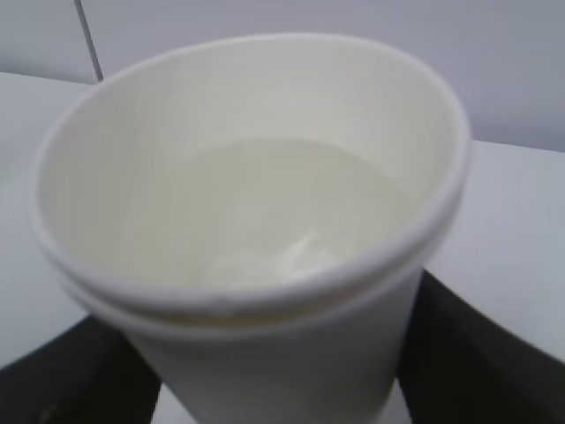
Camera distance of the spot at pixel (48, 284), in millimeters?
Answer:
224
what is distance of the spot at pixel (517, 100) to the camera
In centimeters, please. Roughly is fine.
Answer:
30
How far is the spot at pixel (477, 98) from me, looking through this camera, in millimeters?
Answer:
305
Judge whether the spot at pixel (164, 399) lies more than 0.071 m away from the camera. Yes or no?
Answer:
Yes
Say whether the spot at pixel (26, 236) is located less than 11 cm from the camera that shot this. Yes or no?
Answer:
No
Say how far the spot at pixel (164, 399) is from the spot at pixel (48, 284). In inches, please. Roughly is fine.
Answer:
4
